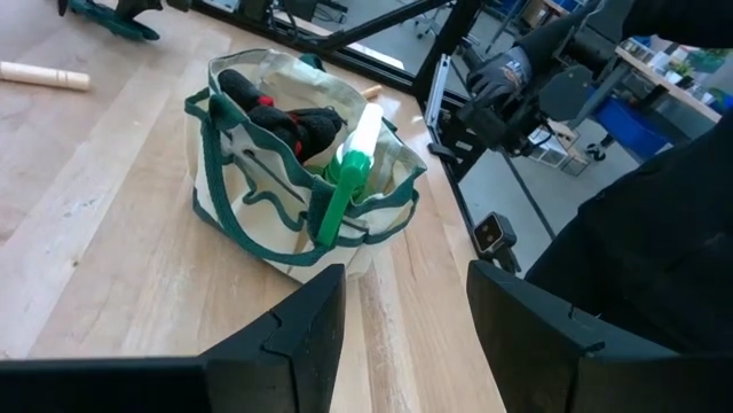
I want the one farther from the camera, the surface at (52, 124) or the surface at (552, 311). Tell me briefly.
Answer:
The farther one is the surface at (52, 124).
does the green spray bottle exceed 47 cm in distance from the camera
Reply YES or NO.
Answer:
NO
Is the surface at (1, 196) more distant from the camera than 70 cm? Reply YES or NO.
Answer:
NO
